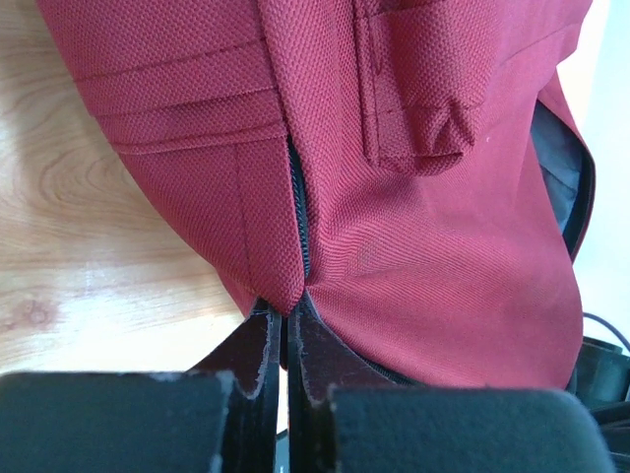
the surface at [24, 51] distance from viewpoint: 0.131 metres
straight-line distance the surface at [336, 97] to the surface at [219, 98]: 0.029 metres
3D dist the surface at [201, 298] to the surface at [292, 206]: 0.116 metres
viewer distance to the surface at [336, 97]: 0.106 metres
3D distance between the surface at [327, 299] and the surface at [24, 51]: 0.130 metres
camera depth of the surface at [201, 298]: 0.204 metres
the surface at [292, 206] depth (from camera): 0.107 metres
the surface at [327, 299] compared to the surface at [219, 98], nearer: the surface at [219, 98]
